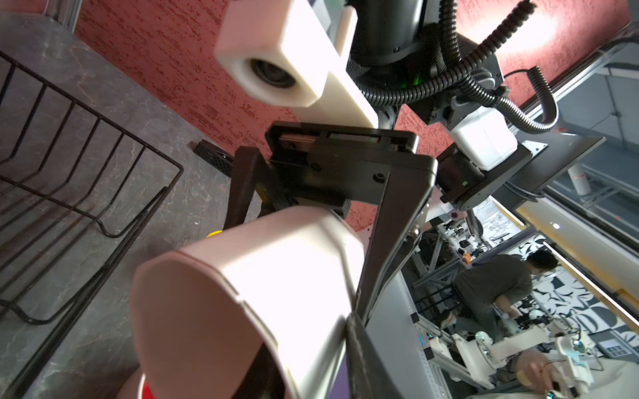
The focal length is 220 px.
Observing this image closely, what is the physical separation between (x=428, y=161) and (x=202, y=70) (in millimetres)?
659

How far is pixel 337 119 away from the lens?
0.429 feet

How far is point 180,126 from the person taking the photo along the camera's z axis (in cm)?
55.3

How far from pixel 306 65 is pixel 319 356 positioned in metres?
0.09

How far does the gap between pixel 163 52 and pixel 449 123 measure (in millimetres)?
674

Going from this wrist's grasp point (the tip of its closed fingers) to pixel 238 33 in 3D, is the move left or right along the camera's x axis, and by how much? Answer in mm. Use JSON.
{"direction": "left", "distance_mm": 25}

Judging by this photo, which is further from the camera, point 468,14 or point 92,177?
point 468,14

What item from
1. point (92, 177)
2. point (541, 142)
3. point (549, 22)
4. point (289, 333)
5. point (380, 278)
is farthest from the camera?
point (541, 142)

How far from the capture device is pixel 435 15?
15.6 cm

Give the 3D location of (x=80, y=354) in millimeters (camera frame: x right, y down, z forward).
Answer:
(-237, 147, 224)

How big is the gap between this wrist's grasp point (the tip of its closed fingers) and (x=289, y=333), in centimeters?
3.4

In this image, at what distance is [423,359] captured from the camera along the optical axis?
27.71 inches

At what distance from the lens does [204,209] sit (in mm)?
450

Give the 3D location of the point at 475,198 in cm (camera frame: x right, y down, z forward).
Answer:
(26.6, 0.0, 37.6)

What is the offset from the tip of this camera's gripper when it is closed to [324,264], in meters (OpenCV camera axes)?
(0.004, -0.024, 0.003)

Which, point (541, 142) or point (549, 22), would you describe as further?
point (541, 142)

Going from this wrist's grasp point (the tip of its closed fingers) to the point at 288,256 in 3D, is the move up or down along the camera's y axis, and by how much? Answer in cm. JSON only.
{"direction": "up", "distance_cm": 3.0}

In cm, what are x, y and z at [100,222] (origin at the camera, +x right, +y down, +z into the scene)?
(-28.7, 3.0, 29.6)

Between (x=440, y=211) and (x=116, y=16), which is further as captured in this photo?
(x=116, y=16)

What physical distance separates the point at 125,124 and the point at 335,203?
1.615ft

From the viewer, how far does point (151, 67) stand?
0.57 m

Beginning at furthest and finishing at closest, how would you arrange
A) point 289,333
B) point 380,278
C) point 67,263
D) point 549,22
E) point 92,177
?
point 549,22 > point 92,177 > point 67,263 > point 380,278 > point 289,333

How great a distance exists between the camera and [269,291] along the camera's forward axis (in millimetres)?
69

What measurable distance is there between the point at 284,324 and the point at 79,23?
82.2 cm

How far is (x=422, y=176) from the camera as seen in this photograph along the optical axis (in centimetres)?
10.9

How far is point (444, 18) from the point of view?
148mm

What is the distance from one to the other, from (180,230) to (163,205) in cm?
5.3
